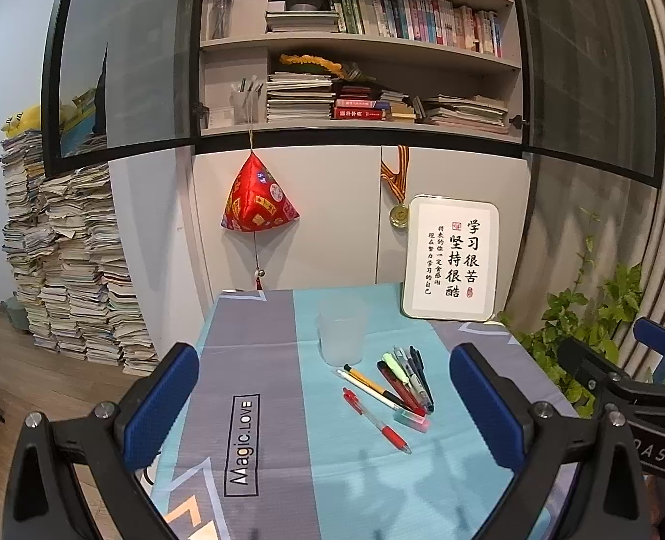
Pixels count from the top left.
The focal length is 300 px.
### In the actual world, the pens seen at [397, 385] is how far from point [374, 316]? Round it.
approximately 19 cm

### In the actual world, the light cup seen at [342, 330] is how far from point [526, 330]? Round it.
approximately 95 cm

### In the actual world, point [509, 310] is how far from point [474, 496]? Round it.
approximately 104 cm

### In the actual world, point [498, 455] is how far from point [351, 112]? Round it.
approximately 82 cm

